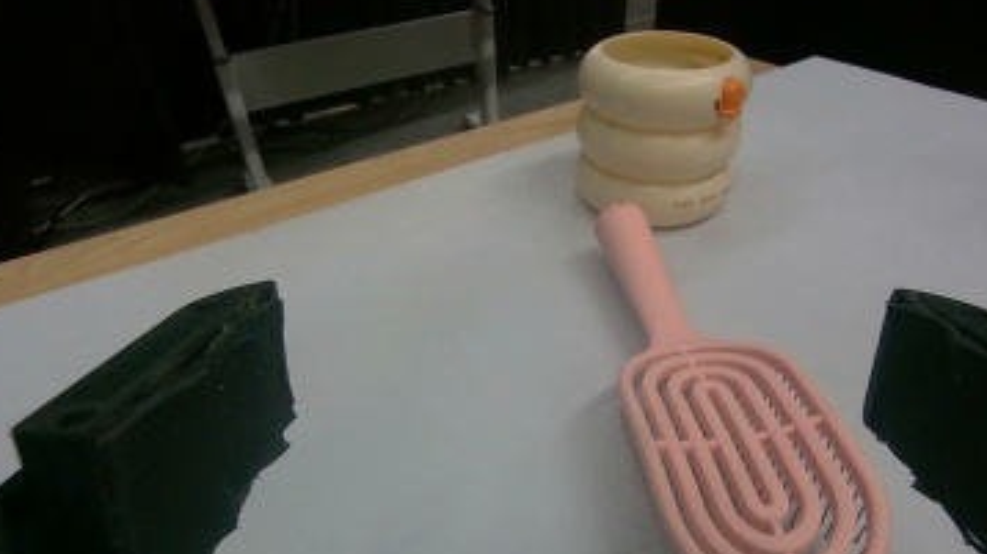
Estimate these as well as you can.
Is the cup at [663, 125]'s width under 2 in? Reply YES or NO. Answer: NO
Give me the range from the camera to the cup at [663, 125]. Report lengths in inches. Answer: 13.3 in
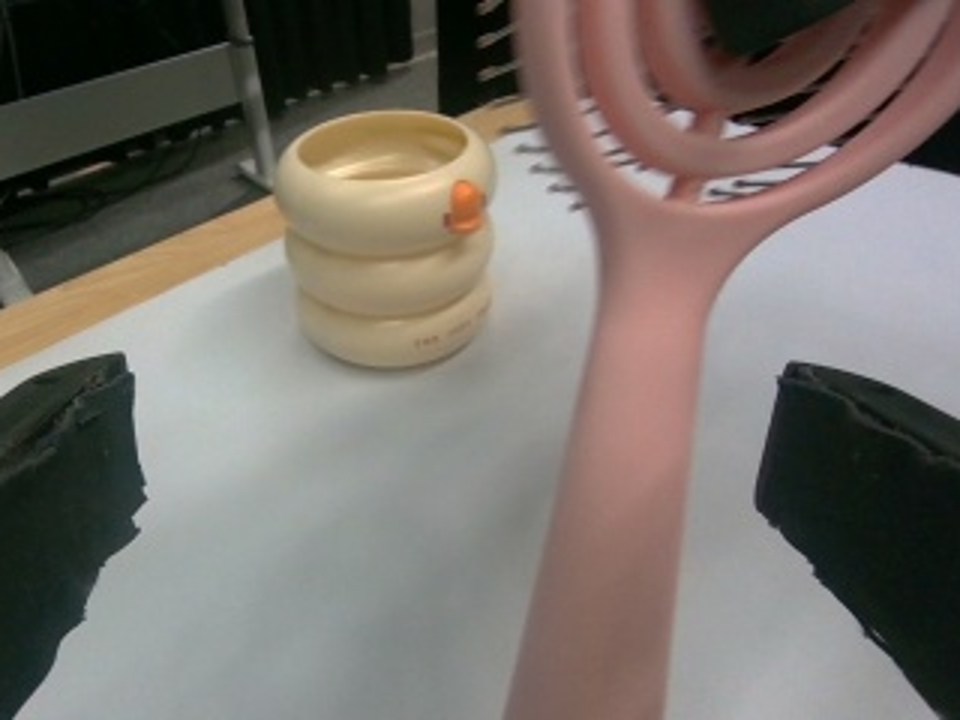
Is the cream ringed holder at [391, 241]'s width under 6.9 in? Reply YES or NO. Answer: YES
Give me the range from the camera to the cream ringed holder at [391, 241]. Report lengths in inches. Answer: 10.8 in
